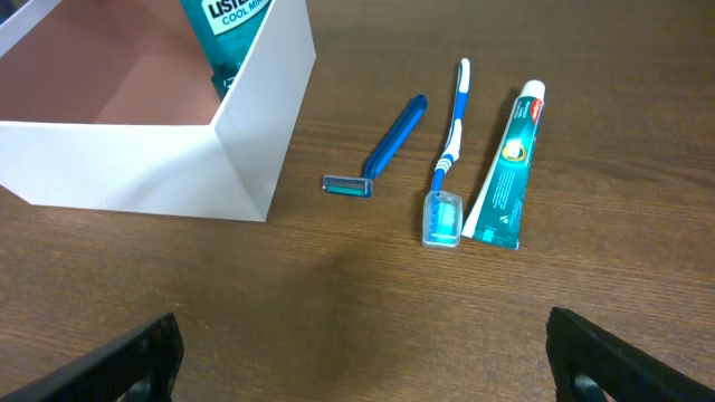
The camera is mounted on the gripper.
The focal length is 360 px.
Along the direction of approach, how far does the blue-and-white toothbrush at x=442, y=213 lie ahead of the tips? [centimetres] Estimated 13.7 centimetres.
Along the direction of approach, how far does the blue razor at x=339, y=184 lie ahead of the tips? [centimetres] Estimated 17.1 centimetres.
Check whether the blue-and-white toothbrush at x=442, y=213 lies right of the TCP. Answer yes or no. yes
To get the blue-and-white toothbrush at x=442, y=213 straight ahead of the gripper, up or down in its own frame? Move the gripper down.
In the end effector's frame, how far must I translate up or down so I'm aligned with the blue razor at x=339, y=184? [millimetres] You'd move 28 millimetres down.
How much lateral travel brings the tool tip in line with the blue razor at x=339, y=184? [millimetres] Probably 12 millimetres left.
